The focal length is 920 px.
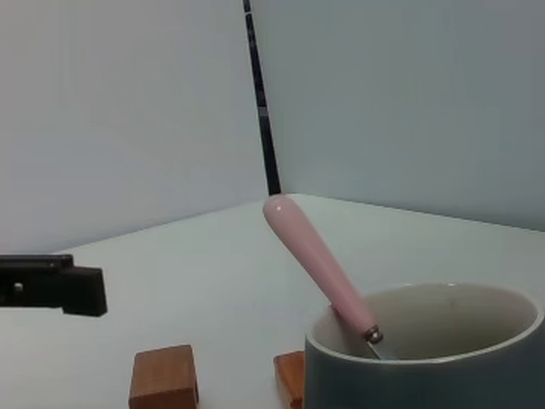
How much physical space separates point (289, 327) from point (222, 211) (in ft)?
1.365

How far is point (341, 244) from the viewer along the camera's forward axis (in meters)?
0.778

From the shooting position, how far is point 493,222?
776mm

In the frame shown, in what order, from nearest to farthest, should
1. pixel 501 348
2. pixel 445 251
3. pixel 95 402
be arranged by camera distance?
pixel 501 348, pixel 95 402, pixel 445 251

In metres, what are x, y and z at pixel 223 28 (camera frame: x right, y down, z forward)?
(-0.051, -0.186, 0.972)

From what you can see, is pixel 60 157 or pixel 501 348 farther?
pixel 60 157

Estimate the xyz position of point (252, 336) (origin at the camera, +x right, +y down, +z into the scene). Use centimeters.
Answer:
(-1.2, 8.3, 58.1)

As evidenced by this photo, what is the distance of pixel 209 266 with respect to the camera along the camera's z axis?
2.532 ft

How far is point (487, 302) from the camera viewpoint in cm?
32.4

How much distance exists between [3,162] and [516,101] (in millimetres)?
472

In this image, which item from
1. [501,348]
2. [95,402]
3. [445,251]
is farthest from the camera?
[445,251]

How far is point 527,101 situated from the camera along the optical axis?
2.329ft

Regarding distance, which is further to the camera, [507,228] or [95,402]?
[507,228]

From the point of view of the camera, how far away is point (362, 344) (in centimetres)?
32.5

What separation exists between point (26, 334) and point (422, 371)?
1.459 feet

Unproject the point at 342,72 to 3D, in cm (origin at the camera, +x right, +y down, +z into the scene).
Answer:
(6.8, -12.9, 89.3)

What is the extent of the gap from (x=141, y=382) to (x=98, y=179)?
508 mm

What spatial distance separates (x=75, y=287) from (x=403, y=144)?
0.469 m

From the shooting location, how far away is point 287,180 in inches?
40.58

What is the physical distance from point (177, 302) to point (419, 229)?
0.230 metres

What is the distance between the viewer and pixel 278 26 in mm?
963

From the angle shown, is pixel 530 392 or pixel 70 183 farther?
pixel 70 183

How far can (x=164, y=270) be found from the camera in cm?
77.5
